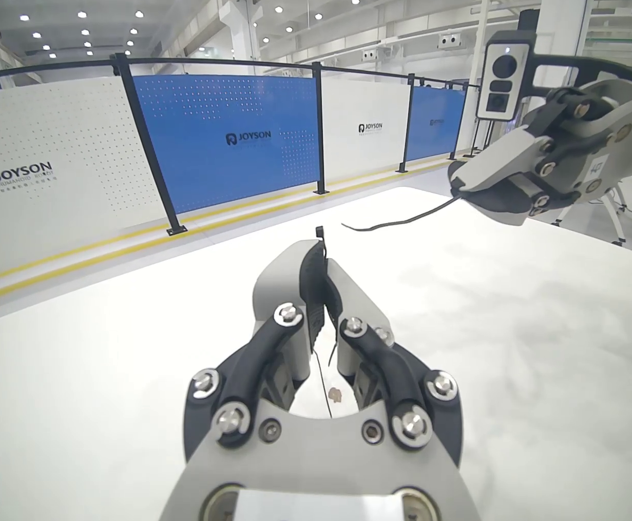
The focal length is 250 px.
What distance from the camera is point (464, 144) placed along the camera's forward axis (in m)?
3.842

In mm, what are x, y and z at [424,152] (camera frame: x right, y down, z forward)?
(1558, -1554, 3457)

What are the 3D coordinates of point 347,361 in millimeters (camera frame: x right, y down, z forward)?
(11, 36, 88)

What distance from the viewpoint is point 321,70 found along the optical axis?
2.232 m

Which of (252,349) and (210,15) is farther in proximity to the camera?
(210,15)

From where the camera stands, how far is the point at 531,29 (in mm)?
3183

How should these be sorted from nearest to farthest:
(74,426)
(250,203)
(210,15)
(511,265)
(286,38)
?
(74,426), (511,265), (250,203), (210,15), (286,38)

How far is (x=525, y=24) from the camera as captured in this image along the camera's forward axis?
3.173 metres

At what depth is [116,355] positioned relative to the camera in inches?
10.02

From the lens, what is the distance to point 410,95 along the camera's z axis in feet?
9.327

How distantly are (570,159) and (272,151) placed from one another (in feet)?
7.622

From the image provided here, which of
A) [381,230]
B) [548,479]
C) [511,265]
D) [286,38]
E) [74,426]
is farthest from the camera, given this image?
[286,38]

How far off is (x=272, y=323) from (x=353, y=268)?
0.298 metres

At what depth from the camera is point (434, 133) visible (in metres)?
3.387

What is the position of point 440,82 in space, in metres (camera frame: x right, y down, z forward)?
(1.705, -2.459, 3.229)

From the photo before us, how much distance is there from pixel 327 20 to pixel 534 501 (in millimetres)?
6369

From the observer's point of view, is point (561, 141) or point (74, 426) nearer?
point (561, 141)

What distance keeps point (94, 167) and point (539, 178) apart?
2.136 meters

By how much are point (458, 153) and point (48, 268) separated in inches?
198.79

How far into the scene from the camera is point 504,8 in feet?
11.208

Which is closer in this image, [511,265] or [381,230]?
[511,265]

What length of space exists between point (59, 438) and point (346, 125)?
2894 millimetres

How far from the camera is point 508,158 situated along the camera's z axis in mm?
159
